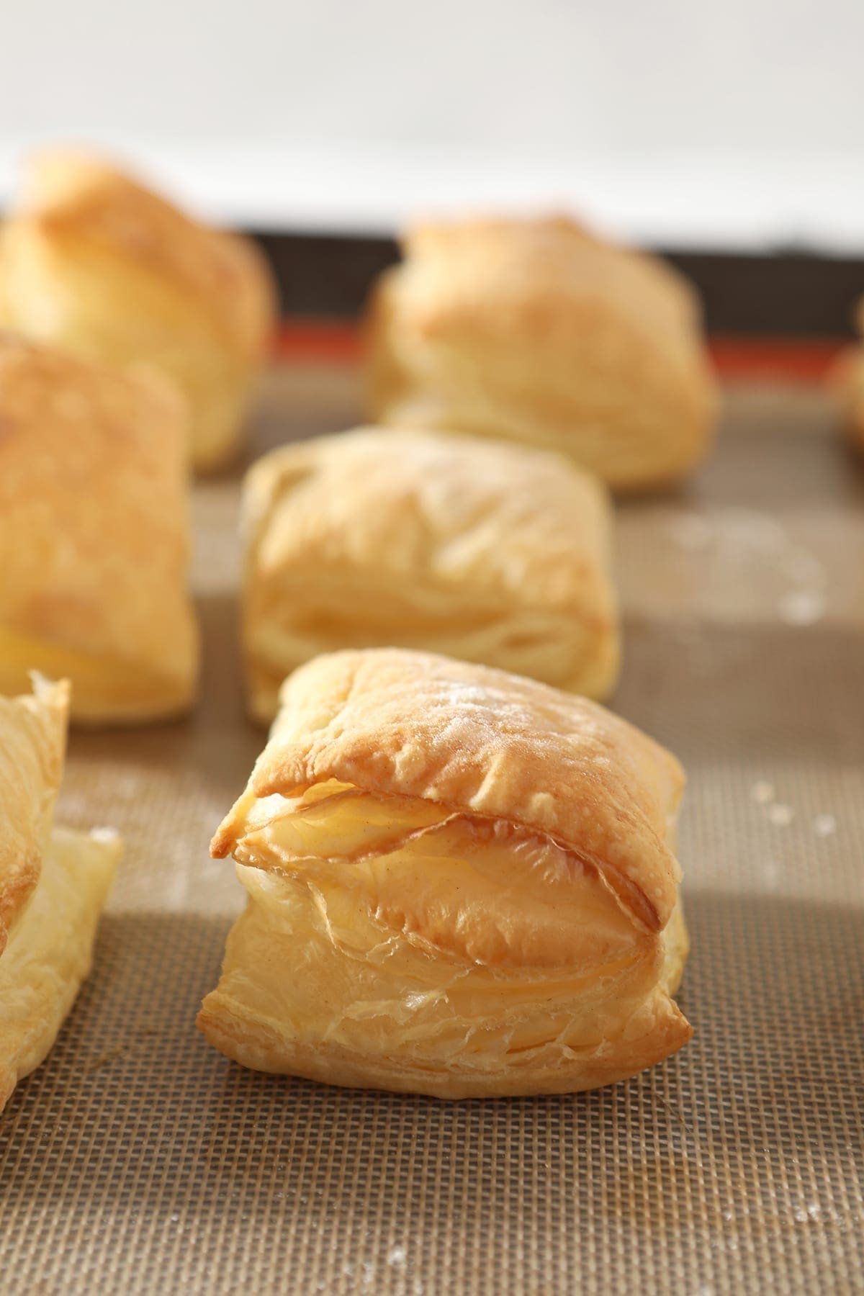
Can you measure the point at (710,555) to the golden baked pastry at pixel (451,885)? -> Approx. 132 mm
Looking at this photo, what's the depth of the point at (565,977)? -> Approx. 236 mm
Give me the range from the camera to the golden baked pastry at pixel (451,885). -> Approx. 236 mm
